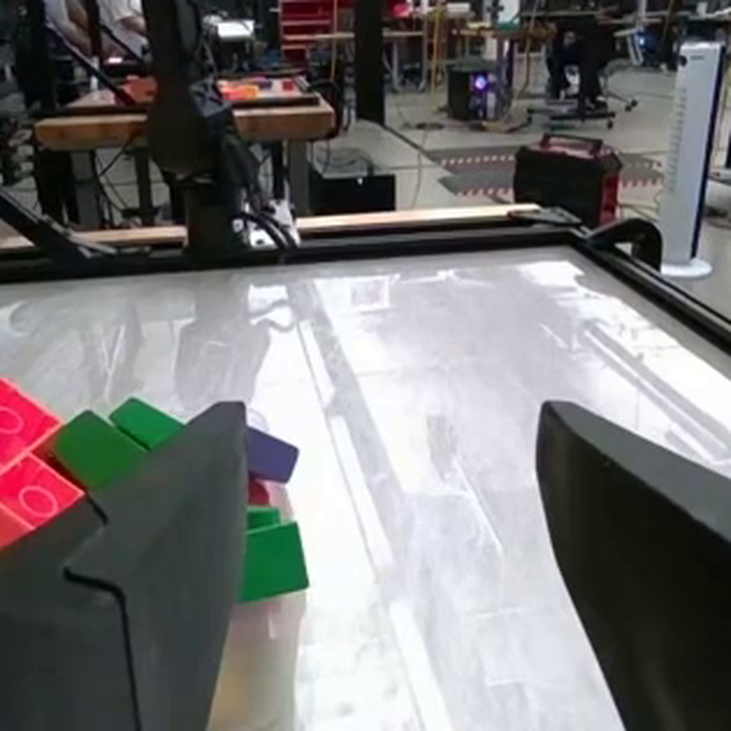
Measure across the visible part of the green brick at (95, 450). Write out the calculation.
Actual size ≈ 2.2 cm
Edges: (68, 473), (120, 430)
Apparent size = √((120 - 68)² + (473 - 430)²) = 67 px
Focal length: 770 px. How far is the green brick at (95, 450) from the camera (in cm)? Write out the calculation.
Depth = focal length × actual size / apparent size = 770 × 2.2 / 67 = 25.3 cm
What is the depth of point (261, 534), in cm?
27.1
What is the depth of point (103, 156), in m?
2.289
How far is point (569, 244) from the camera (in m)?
0.798
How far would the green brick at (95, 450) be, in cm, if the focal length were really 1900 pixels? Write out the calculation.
Depth = focal length × actual size / apparent size = 1900 × 2.2 / 67 = 62.4 cm
